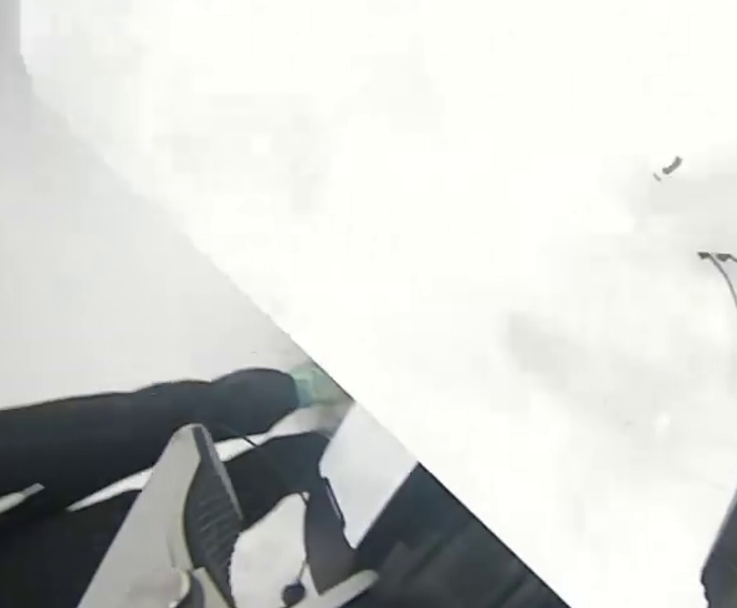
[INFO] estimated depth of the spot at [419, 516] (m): 0.754
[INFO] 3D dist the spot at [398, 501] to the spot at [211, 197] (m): 0.527
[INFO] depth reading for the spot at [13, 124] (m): 2.017
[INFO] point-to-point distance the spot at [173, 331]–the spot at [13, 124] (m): 0.825
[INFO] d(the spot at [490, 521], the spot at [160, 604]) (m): 0.253
